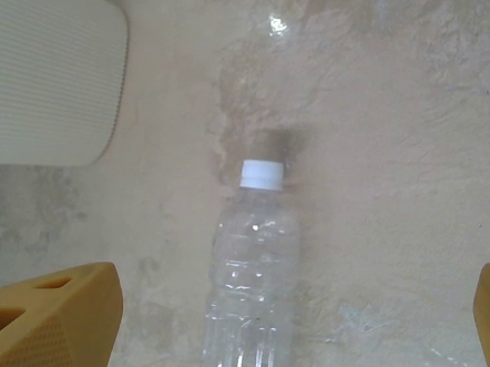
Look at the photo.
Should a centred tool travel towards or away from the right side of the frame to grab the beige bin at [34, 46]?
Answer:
Away from
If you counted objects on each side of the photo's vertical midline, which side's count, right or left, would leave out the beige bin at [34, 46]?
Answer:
Right
